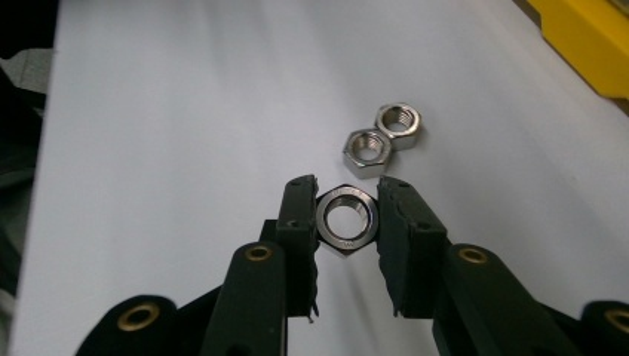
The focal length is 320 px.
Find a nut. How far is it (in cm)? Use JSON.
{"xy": [398, 117], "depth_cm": 15.9}
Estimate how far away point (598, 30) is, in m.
0.15
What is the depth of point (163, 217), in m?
0.16
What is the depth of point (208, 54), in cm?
21.4
